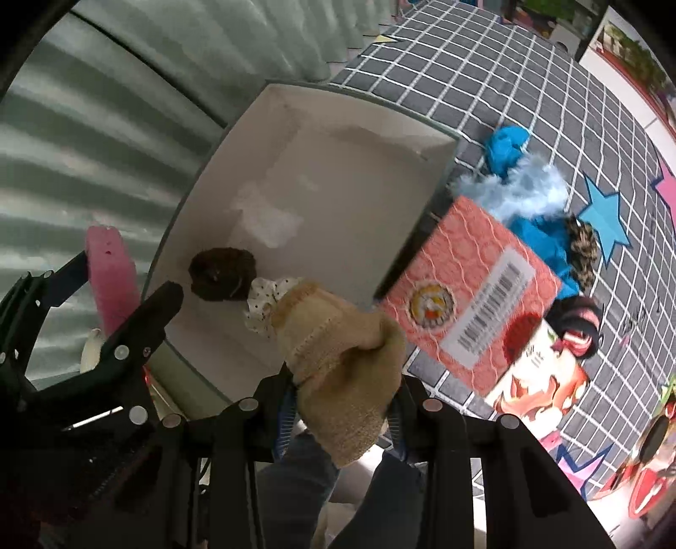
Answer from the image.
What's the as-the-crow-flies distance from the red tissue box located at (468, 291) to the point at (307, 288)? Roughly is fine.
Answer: 8cm.
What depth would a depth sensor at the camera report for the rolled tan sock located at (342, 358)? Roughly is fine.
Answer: 9cm.
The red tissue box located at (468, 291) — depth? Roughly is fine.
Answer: 11cm.
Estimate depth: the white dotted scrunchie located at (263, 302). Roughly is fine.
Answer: 23cm.
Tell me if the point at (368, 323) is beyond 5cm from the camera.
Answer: Yep.
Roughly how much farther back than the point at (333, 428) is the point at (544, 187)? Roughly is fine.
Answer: 10cm.
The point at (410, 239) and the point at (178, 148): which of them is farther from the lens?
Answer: The point at (178, 148).
